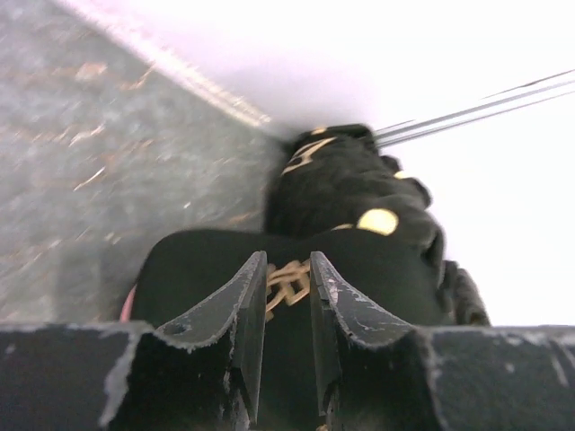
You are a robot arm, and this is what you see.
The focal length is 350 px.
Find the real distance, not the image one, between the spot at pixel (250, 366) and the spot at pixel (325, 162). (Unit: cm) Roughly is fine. 47cm
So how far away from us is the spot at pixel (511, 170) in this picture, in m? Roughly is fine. 0.62m
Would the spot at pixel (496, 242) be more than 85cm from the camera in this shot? no
